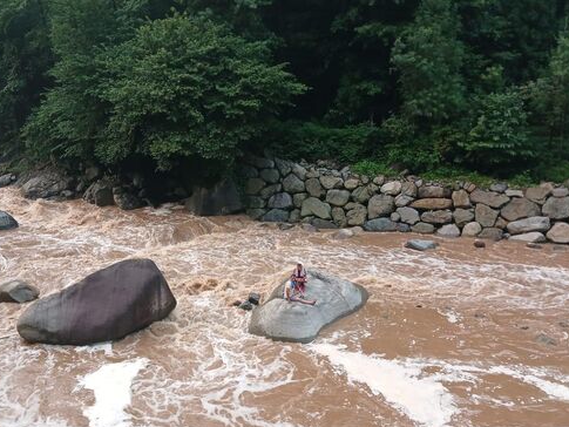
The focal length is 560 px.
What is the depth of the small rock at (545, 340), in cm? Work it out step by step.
Edges: (536, 336), (557, 343)
Physical size ≈ 32.8 cm
Size in the image = sqrt((557 - 536)^2 + (343 - 336)^2) = 22 px
Distance from the camera = focal length * physical size / size in the image = 560 * 32.8 / 22 = 834.9 cm
